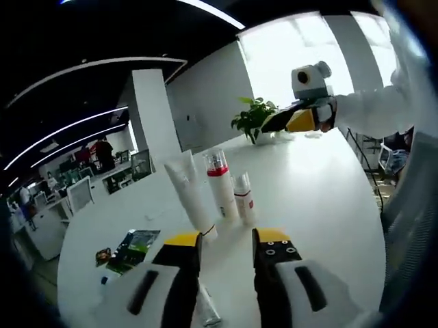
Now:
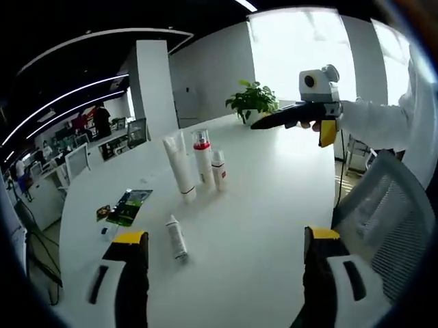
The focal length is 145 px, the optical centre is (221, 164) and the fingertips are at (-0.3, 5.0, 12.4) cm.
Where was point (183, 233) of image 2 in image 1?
[210, 293]
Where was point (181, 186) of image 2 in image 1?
[196, 224]
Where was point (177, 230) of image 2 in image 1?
[201, 290]
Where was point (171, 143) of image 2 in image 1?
[177, 169]
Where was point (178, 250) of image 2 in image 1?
[206, 316]
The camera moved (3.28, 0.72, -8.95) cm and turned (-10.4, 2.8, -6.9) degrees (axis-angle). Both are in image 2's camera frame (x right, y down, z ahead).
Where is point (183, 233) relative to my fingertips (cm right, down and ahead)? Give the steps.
Same point in image 1: (210, 293)
Lens distortion: too large to triangulate
Estimated depth ≈ 27.8 cm
Right of the camera ≈ -8.1 cm
Down from the camera ≈ 15.0 cm
From the fingertips = (right, down, depth) − fingertips = (-8.1, 15.0, 27.8) − (-0.3, 5.0, 12.4) = (-7.8, 10.0, 15.4) cm
Is that point where the fingertips would close? no
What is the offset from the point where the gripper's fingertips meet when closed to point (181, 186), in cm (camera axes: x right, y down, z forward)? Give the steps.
Same point in image 1: (196, 224)
Lens distortion: small
Corrected for the turn = (196, 224) rotated by (10.4, -2.8, 6.9) degrees = (185, 192)
Parallax in y = 192 − 186 = 6 px, too small to triangulate
Estimated depth ≈ 34.9 cm
Right of the camera ≈ -10.1 cm
Down from the camera ≈ 5.5 cm
From the fingertips = (right, down, depth) − fingertips = (-10.1, 5.5, 34.9) − (-0.3, 5.0, 12.4) = (-9.8, 0.5, 22.5) cm
Is that point where the fingertips would close? no
